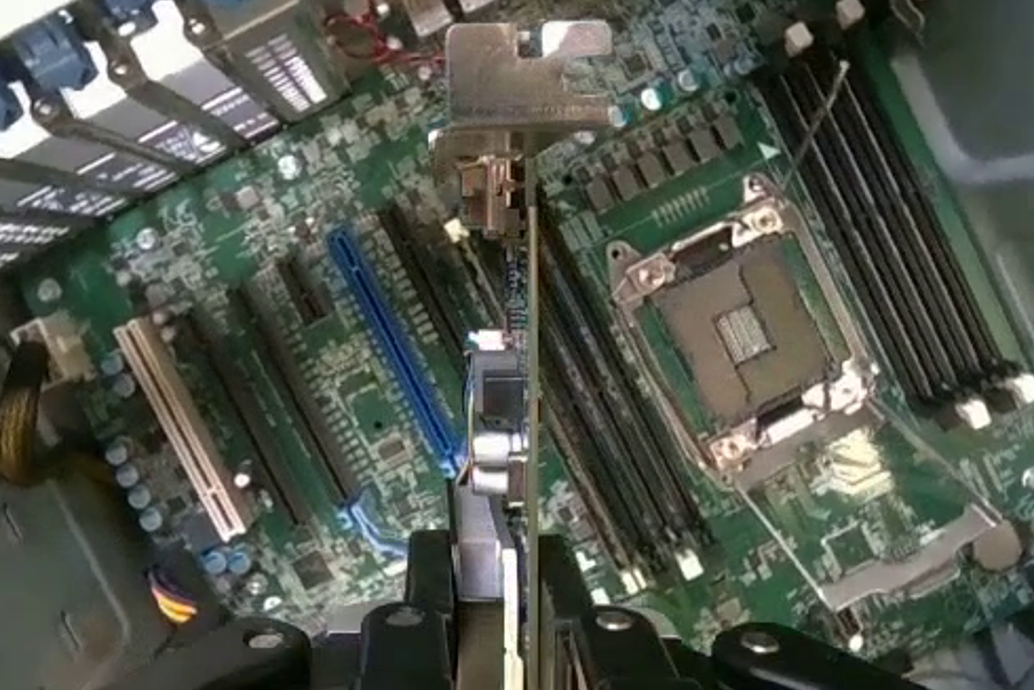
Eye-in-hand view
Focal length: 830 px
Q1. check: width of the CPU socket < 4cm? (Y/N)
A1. N.

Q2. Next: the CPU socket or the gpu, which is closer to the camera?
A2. gpu

